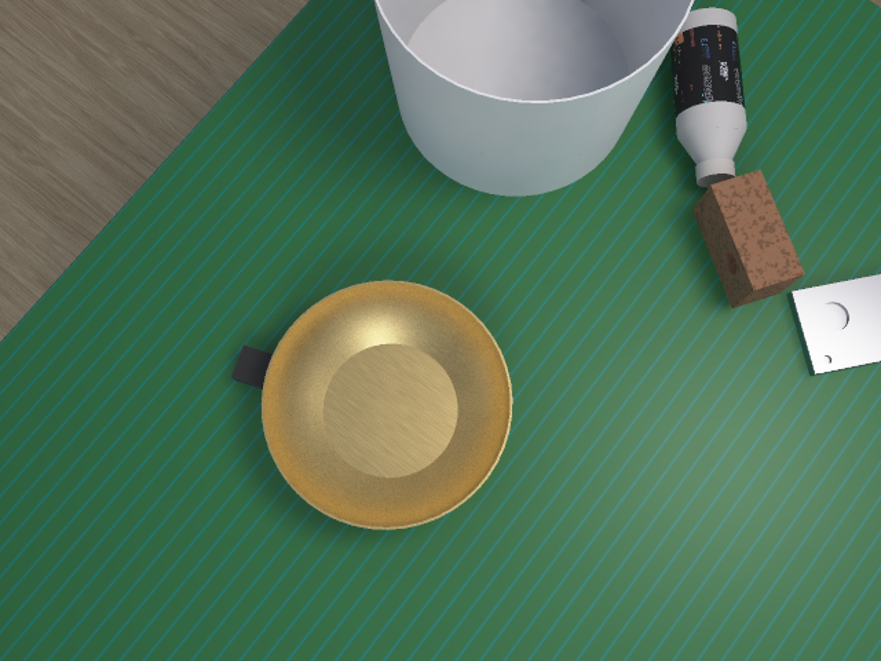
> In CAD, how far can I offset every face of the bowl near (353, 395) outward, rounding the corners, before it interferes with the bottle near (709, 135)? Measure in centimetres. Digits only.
21
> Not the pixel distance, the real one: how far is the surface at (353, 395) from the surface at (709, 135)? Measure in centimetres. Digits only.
35
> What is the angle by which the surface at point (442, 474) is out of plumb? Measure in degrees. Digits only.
54
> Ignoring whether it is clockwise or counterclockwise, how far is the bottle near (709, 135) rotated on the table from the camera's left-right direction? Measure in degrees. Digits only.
89
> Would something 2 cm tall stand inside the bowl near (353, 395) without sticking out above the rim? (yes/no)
Yes
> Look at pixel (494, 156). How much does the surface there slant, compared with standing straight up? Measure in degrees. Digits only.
3
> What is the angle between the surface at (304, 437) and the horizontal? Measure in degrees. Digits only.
38
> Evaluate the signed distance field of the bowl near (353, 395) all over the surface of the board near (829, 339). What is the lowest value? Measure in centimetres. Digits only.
24
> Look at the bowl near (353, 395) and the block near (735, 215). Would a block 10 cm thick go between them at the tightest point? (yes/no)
Yes
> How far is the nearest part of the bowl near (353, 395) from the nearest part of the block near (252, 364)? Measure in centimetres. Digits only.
2
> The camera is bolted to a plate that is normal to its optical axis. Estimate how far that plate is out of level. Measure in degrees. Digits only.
13
